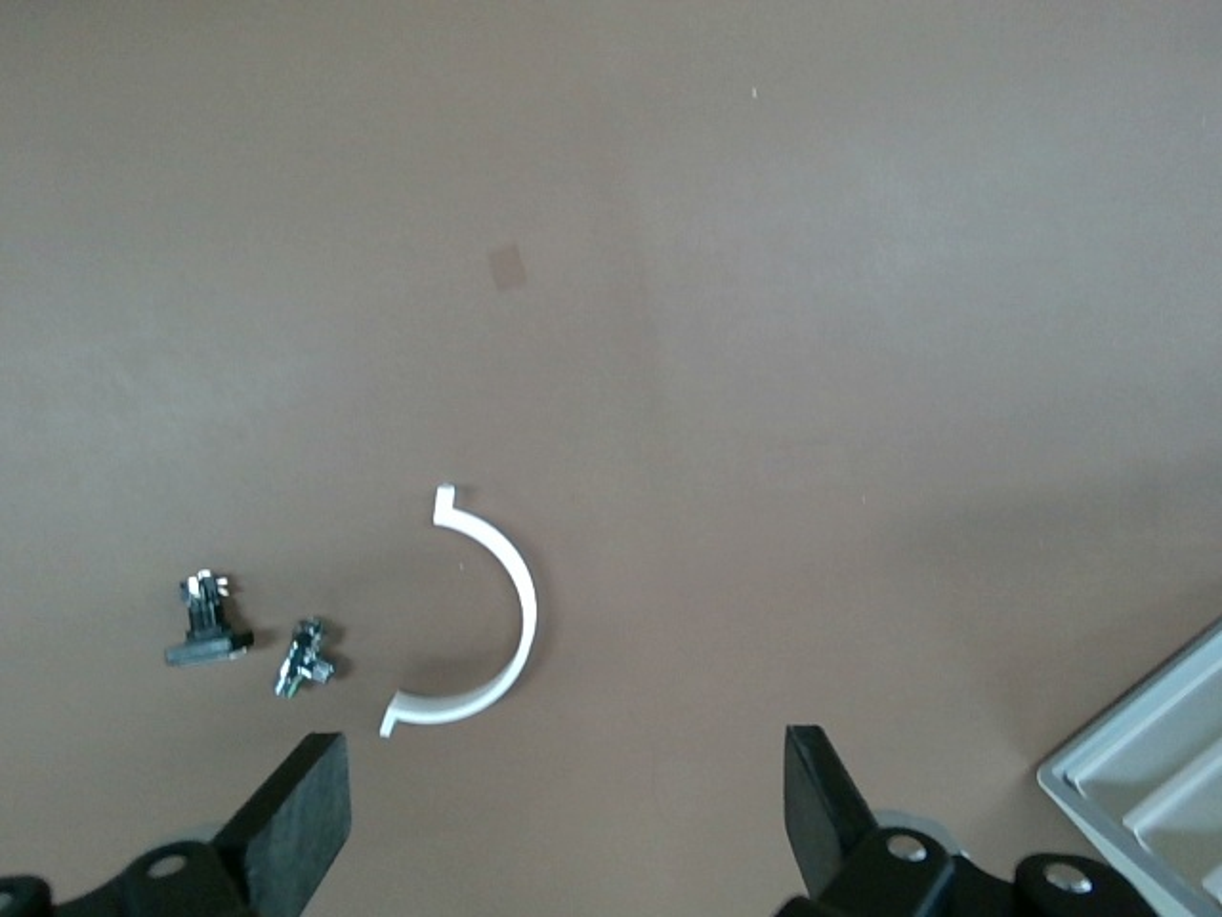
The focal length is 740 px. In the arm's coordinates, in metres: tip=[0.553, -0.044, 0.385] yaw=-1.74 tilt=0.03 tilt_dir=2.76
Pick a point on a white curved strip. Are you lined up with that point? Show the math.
White curved strip: pixel (409, 707)
Where the gripper would land: (607, 487)
Gap right in the image: about -0.154 m
Gap up in the image: about -0.163 m
Image right, in the arm's axes = (cos(yaw), sin(yaw)) = (cos(-1.74), sin(-1.74)) = (-0.168, -0.986)
Image up, in the arm's axes = (-sin(yaw), cos(yaw)) = (0.986, -0.168)
Move = gap right * image right + gap up * image up = -0.154 * (-0.168, -0.986) + (-0.163) * (0.986, -0.168) = (-0.135, 0.179) m
Target = tip + move = (0.553, -0.044) + (-0.135, 0.179) = (0.418, 0.135) m
Length of the move = sqrt((-0.135)^2 + 0.179^2) = 0.224 m
Lined up (within 0.02 m)? 0.224 >= 0.02, so no
